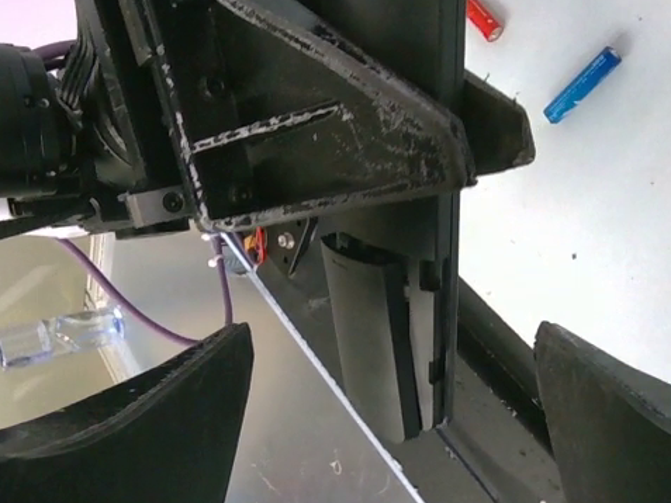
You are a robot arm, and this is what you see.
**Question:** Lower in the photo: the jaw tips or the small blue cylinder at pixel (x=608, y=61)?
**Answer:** The jaw tips

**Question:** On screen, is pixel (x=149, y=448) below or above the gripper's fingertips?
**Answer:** Below

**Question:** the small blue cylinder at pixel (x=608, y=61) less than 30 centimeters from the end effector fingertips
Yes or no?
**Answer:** Yes

